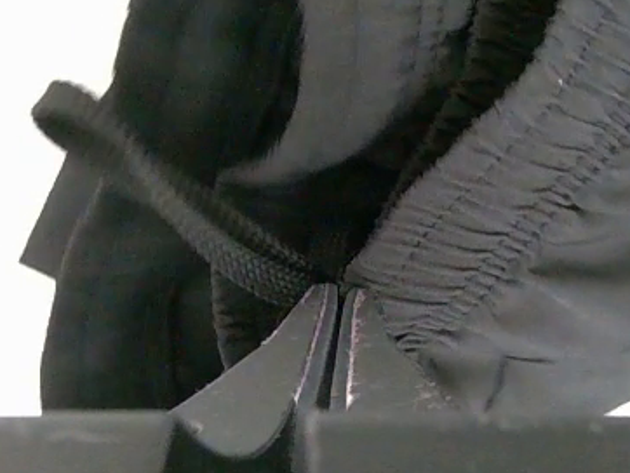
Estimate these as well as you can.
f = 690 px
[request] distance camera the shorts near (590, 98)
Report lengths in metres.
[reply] 0.161 m
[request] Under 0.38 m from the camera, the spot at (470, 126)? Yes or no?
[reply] yes
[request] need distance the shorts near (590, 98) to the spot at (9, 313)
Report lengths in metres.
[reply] 0.203 m
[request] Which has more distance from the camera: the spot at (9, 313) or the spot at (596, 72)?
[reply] the spot at (9, 313)
